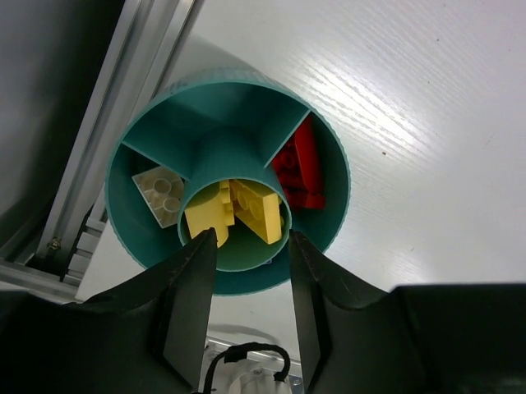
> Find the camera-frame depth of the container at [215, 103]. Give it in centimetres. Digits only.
23.3
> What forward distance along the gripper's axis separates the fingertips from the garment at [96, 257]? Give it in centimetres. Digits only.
Not found.
